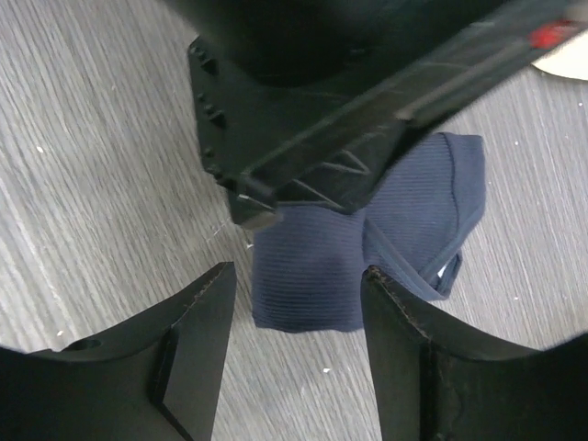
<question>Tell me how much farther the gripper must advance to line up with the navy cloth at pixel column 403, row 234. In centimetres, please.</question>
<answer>4.8 centimetres.</answer>
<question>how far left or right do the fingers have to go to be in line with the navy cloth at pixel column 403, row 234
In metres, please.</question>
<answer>0.056 metres right.</answer>
